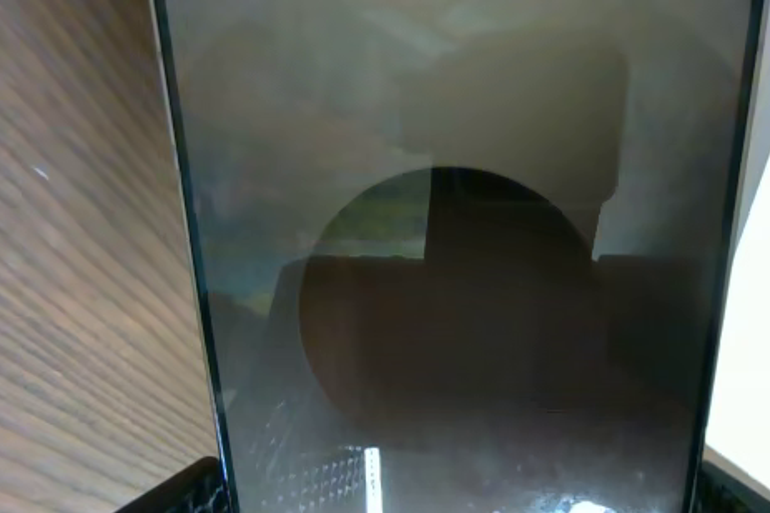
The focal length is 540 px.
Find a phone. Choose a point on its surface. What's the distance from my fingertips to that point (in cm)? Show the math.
Where the fingertips would meet: at (454, 492), depth ≈ 9.5 cm
Phone: at (461, 159), depth ≈ 7.5 cm
Ahead = object depth − fingertip depth = 7.5 − 9.5 = -2.0 cm
Right of the fingertips ≈ 0.1 cm
Down from the fingertips ≈ -5.3 cm
Total distance = √(ahead² + right² + down²) = √((-2.0)² + 0.1² + (-5.3)²) = 5.7 cm
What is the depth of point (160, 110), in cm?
12.7
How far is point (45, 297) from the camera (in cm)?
13.3
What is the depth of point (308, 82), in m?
0.072
